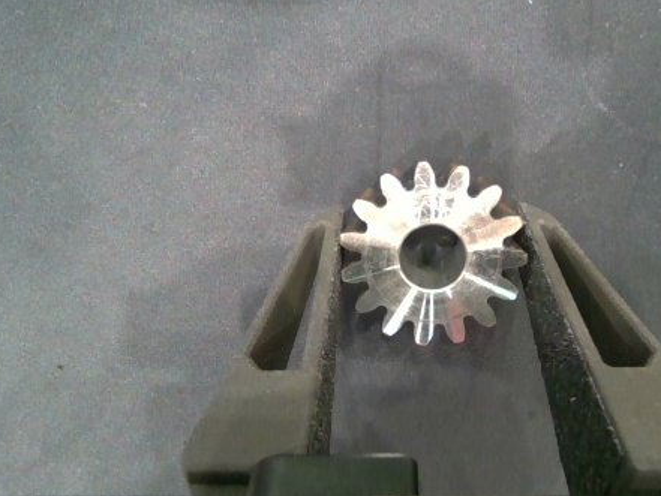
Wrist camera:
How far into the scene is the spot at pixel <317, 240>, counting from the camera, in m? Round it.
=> Depth: 0.11 meters.
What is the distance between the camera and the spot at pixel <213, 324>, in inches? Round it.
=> The camera is 6 inches from the spot at pixel <213, 324>.
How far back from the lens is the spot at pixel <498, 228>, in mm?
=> Close to 103 millimeters.
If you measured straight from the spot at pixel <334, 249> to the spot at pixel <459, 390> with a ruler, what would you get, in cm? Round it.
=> That's roughly 6 centimeters.
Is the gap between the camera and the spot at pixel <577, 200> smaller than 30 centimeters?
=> Yes.
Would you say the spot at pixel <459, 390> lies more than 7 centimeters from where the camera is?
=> Yes.
